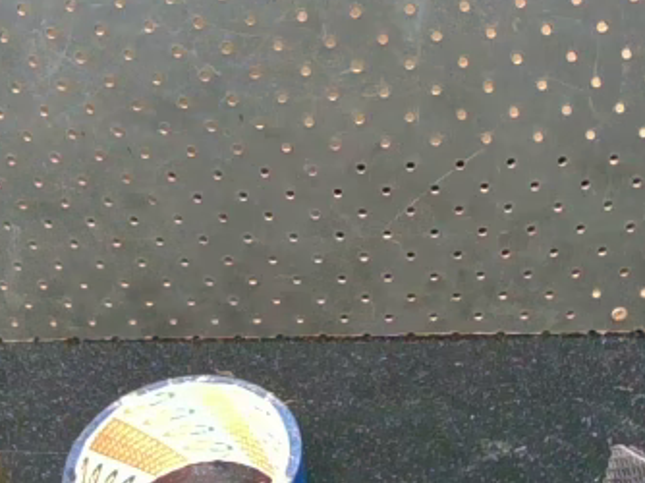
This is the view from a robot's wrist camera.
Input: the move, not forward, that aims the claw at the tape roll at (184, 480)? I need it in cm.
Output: Just 6.0 centimetres left and 15.4 centimetres down.
